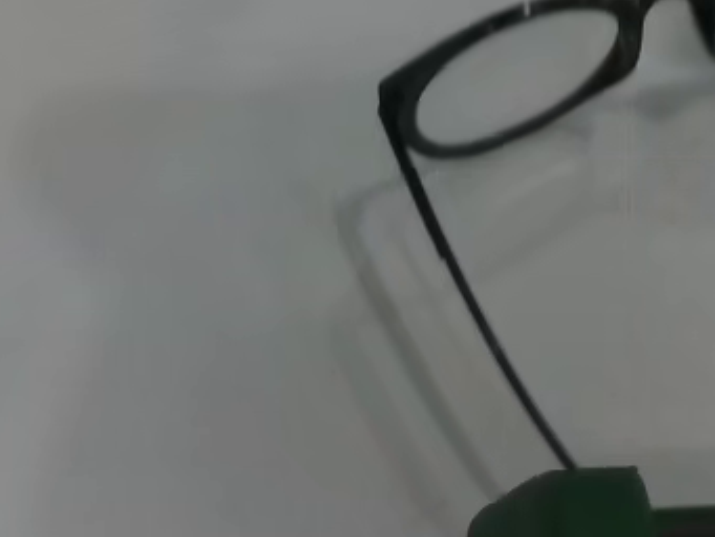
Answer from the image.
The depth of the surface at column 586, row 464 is 31.0 cm.
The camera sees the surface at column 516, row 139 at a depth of 35.0 cm.
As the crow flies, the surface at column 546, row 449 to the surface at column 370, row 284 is 6.4 cm.
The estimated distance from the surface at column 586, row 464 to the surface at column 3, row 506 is 14.7 cm.
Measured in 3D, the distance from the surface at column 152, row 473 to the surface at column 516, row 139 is 13.2 cm.
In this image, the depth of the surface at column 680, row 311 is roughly 32.3 cm.
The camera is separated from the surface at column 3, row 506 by 32.2 cm.
